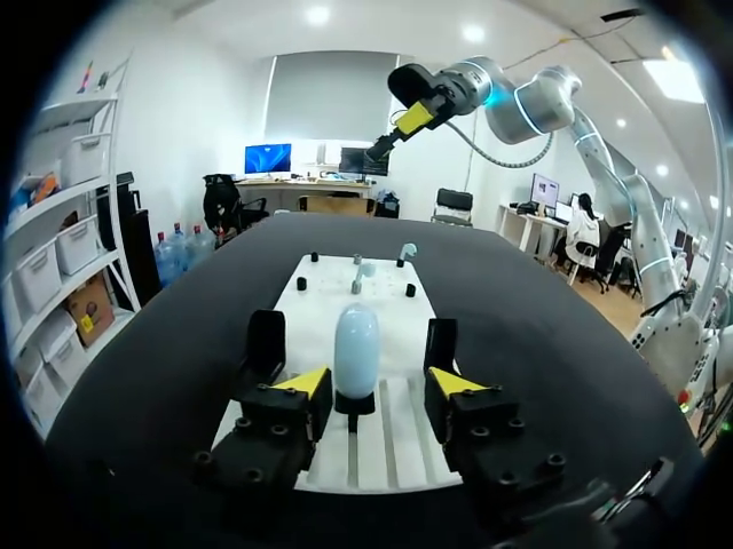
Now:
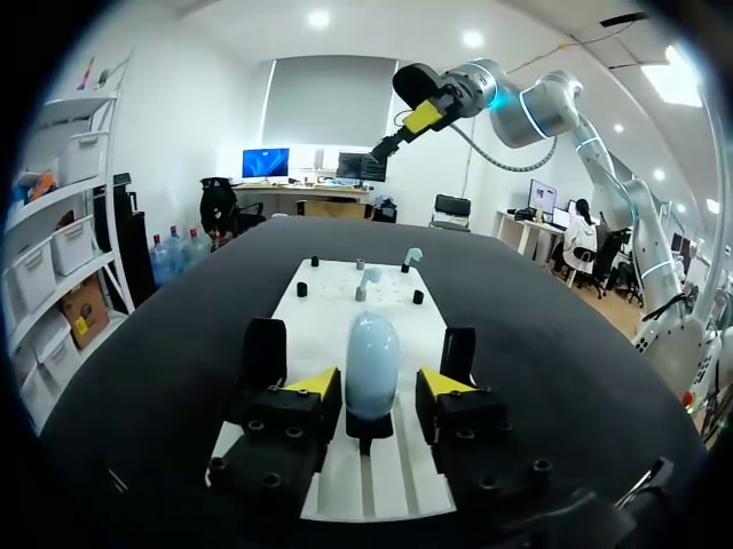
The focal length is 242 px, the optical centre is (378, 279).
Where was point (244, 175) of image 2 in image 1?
[247, 171]
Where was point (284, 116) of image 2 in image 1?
[285, 111]
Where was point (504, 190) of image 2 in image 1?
[506, 184]
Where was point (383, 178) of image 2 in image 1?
[385, 173]
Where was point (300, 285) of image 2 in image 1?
[300, 279]
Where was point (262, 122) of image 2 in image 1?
[264, 119]
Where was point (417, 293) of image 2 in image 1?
[410, 286]
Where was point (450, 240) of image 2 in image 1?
[448, 235]
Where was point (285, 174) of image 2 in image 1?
[288, 169]
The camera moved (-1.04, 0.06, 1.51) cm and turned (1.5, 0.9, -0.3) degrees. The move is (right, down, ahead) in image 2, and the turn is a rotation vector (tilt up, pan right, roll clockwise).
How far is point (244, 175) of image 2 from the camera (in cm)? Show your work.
In image 1: (247, 171)
Lens distortion: too large to triangulate
Depth ≈ 227.8 cm
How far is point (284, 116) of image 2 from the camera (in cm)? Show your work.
In image 1: (285, 111)
Lens distortion: too large to triangulate
Depth ≈ 222.3 cm
